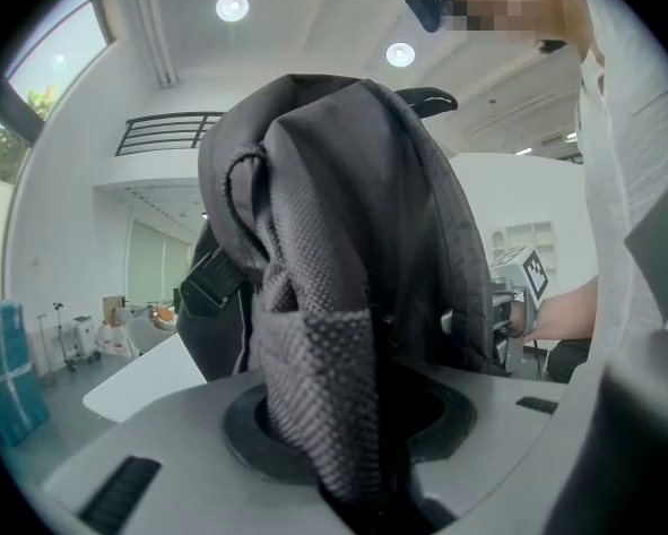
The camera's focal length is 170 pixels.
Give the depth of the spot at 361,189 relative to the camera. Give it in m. Approximately 0.112 meters.
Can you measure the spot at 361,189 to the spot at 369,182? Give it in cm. Approximately 0.9 centimeters.
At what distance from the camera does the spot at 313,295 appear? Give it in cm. Approximately 6.6 centimeters.
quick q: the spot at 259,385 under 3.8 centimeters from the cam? No.
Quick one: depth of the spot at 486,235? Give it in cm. Approximately 217.2 centimeters.
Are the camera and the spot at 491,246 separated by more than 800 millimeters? Yes.
